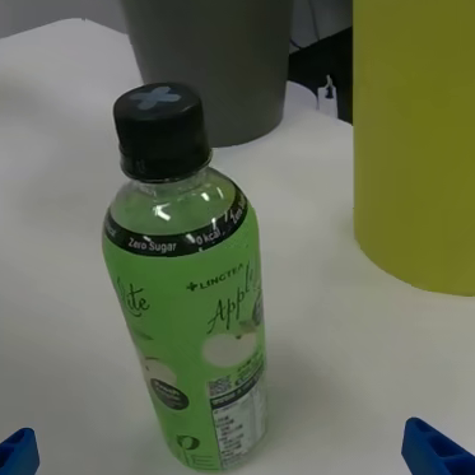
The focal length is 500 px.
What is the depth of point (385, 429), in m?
0.30
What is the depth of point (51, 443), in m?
0.31
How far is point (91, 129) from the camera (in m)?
0.62
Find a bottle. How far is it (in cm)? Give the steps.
Position in the image: (189, 302)
Endpoints: (113, 281), (260, 273)
Span in the image = √((260 - 113)² + (281 - 273)²) = 147 px
True span ≈ 5.9 cm
Distance = focal length · true span / span in the image = 500 · 5.9 / 147 = 20.1 cm
